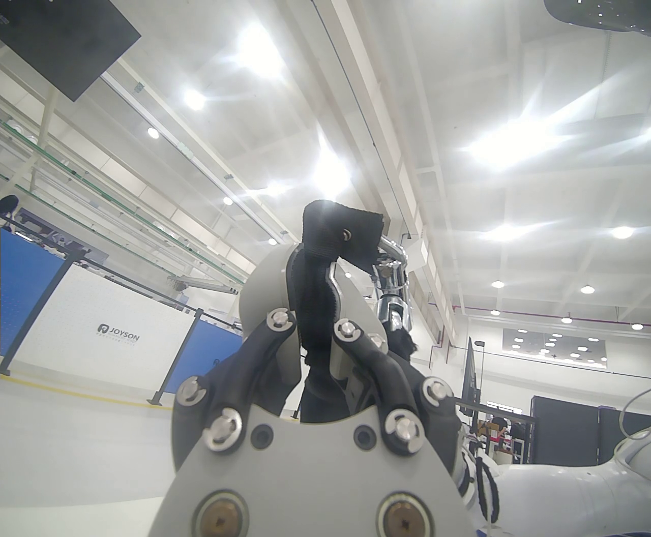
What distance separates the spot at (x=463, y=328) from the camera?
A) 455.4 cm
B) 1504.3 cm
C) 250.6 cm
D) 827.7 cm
D) 827.7 cm
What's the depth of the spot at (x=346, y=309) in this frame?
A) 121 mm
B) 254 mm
A) 121 mm
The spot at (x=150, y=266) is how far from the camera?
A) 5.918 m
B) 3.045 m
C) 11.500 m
A) 5.918 m
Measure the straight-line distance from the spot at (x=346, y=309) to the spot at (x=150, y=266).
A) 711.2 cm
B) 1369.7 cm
A) 711.2 cm
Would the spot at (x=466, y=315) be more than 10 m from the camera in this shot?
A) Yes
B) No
B) No
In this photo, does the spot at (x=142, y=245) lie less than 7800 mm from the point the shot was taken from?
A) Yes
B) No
A) Yes
